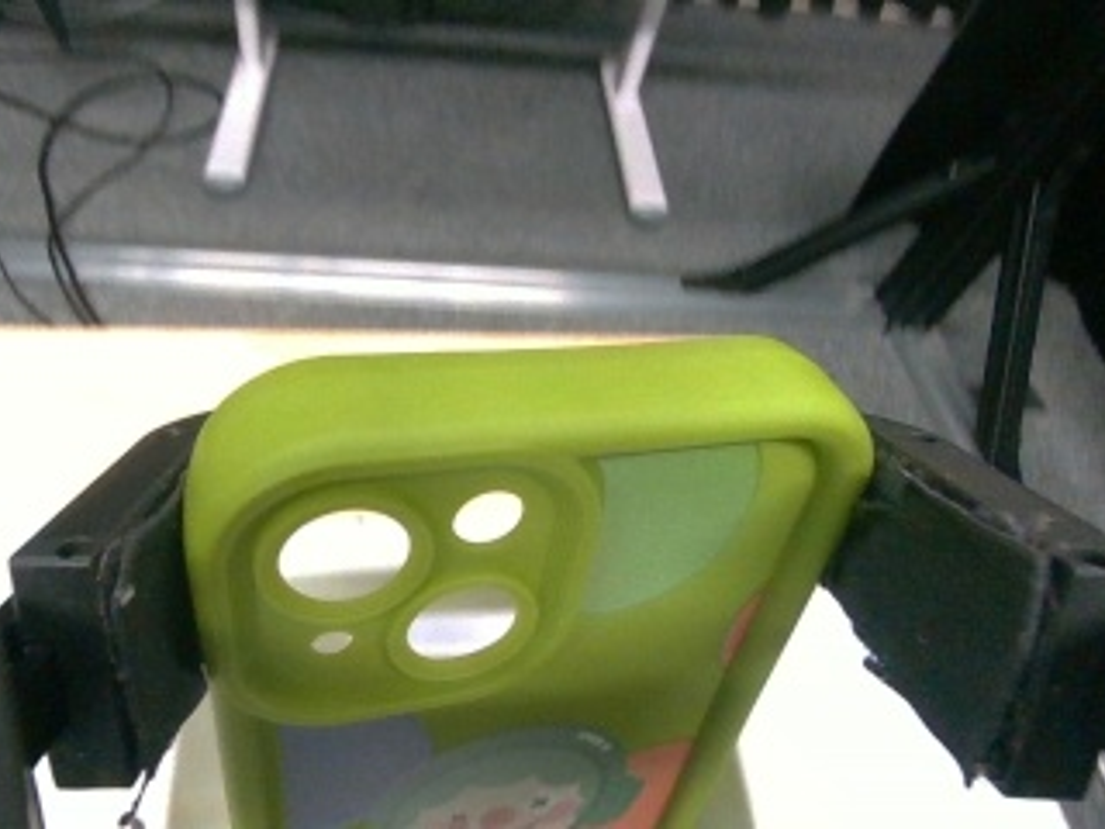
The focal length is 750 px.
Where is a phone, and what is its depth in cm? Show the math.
Location: (512, 537)
Edges: (191, 583), (813, 583)
Apparent span = 813 - 191 = 622 px
Physical span ≈ 6.9 cm
Distance = focal length * physical span / apparent span = 750 * 6.9 / 622 = 8.3 cm
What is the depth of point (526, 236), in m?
1.32
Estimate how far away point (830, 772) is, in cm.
21.2
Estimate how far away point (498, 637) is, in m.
0.08
